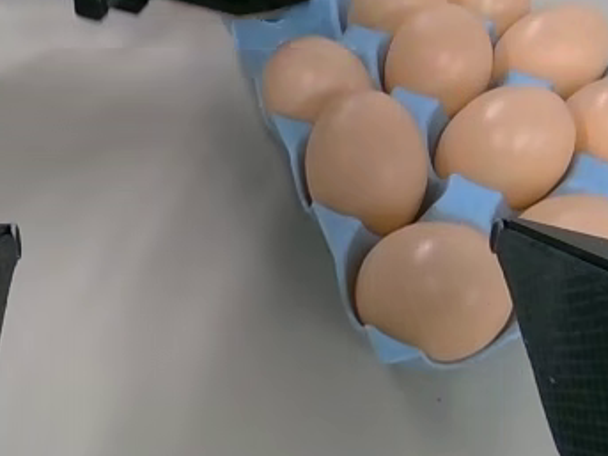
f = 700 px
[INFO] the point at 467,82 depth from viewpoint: 268 mm
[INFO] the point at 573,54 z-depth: 279 mm
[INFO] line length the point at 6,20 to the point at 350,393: 271 mm
